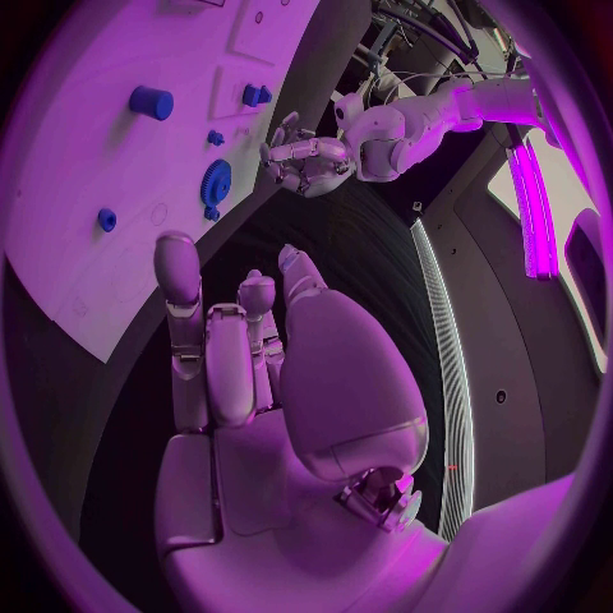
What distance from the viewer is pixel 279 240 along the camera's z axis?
87.7cm

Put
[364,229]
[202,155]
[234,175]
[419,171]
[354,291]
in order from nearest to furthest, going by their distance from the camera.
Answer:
[202,155], [234,175], [354,291], [364,229], [419,171]

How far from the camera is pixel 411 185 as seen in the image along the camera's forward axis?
2161 mm

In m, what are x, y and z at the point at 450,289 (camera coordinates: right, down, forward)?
(1.611, -0.146, 1.448)

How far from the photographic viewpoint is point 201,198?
21.0cm

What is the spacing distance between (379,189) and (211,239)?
2656 millimetres

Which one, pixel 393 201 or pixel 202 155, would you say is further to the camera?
pixel 393 201

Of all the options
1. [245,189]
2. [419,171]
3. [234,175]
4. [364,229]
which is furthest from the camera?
[419,171]

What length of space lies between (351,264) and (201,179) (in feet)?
3.462

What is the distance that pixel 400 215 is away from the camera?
2.316 metres

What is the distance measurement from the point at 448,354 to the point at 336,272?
125.2cm

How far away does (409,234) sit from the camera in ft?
7.777

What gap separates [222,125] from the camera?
0.164 metres

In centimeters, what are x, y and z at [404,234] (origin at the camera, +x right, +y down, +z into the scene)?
(149.5, -83.7, 216.1)

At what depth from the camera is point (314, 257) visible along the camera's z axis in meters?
0.955

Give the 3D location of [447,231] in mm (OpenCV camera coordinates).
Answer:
(2022, -824, 1785)

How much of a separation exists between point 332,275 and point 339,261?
13.3 centimetres

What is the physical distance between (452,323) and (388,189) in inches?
71.41

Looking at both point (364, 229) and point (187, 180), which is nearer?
point (187, 180)

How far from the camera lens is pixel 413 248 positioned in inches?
83.84

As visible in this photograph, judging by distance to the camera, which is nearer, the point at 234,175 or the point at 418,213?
the point at 234,175

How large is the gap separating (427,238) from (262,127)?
276.7cm

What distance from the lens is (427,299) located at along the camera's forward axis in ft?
5.366
